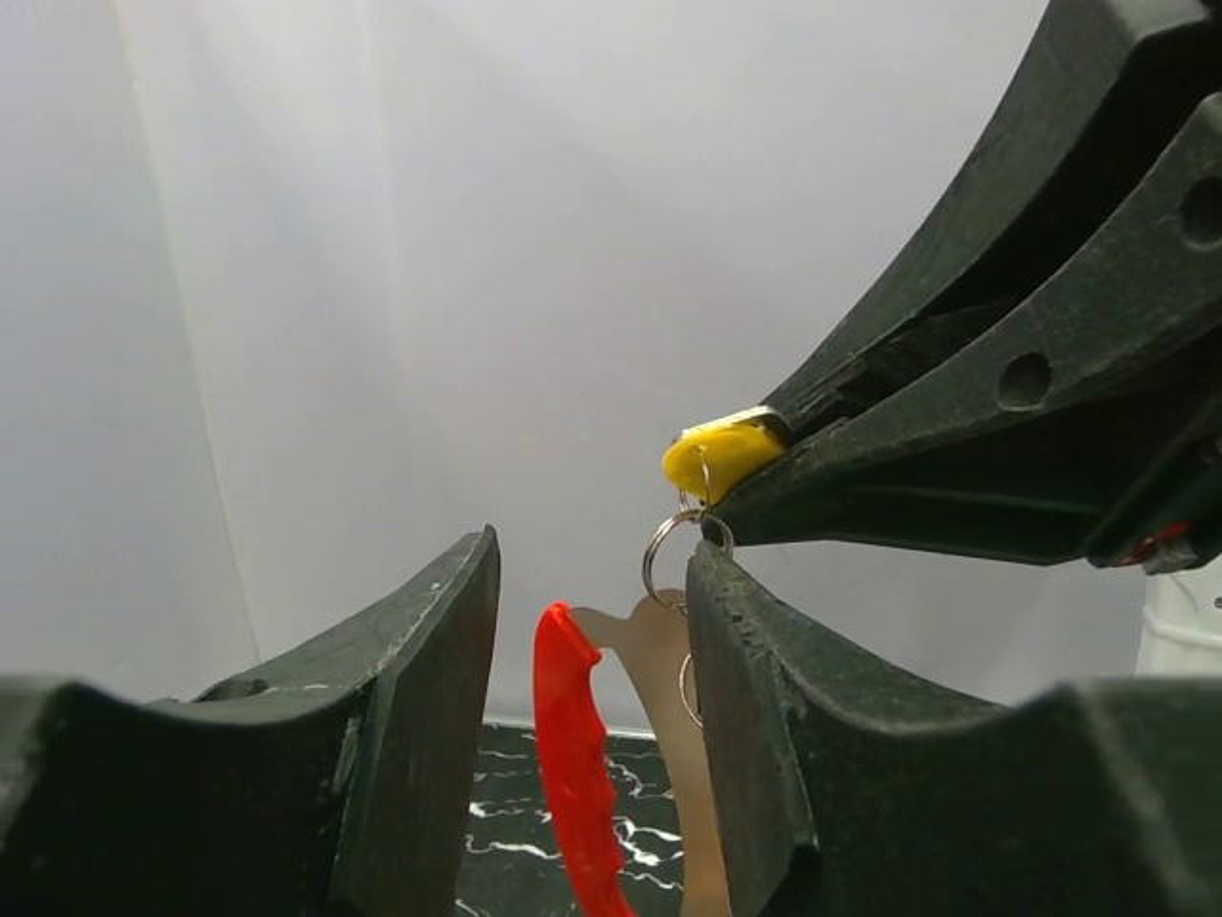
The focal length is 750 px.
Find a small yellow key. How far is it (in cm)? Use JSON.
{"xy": [715, 453], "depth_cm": 15.1}
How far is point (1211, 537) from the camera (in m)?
0.140
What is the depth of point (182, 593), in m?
0.761
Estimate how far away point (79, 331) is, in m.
0.634
